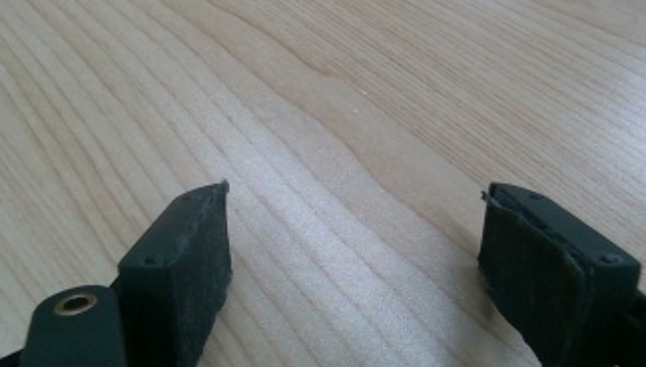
**Work out whether point (355, 358) or point (128, 324) is the more distant one.**
point (355, 358)

**What depth does the camera see point (100, 298) at, in inches?**
2.4 in

**I want the one farther from the camera, point (511, 358) or point (631, 330).**
point (511, 358)

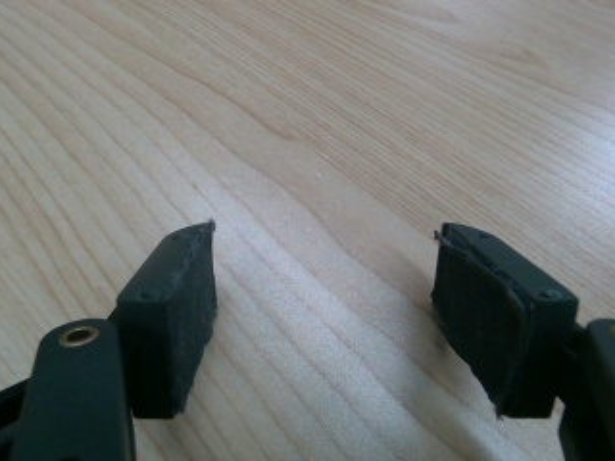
**Work out whether point (373, 33) or point (360, 137) is the more distant one.**
point (373, 33)

**What depth does the camera see point (356, 227) at, in inches?**
4.8 in

**I want the one farther from the camera, point (425, 285) or point (494, 164).**
point (494, 164)

